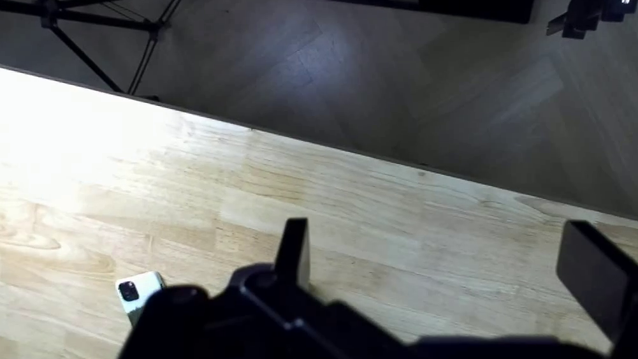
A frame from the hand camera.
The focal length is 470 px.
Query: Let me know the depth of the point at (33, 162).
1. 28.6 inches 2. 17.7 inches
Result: 1
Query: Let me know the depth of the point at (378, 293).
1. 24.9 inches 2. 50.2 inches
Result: 1
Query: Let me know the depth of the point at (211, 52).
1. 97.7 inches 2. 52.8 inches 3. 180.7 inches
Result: 2
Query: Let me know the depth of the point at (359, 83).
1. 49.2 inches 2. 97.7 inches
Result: 1
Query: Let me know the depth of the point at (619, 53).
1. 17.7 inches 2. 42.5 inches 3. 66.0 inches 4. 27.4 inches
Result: 2
